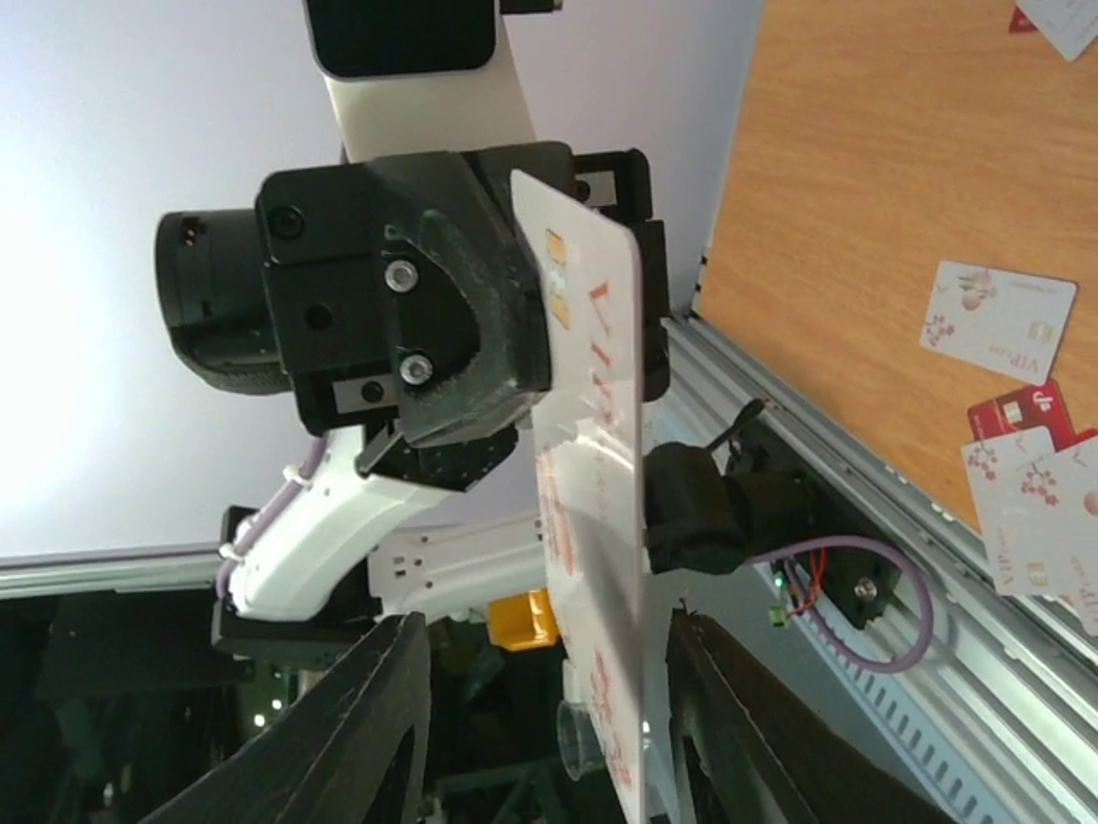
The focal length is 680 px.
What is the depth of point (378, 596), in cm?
46.6
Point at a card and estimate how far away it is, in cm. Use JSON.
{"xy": [997, 318], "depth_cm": 37.1}
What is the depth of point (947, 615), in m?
0.407
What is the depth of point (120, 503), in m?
0.755
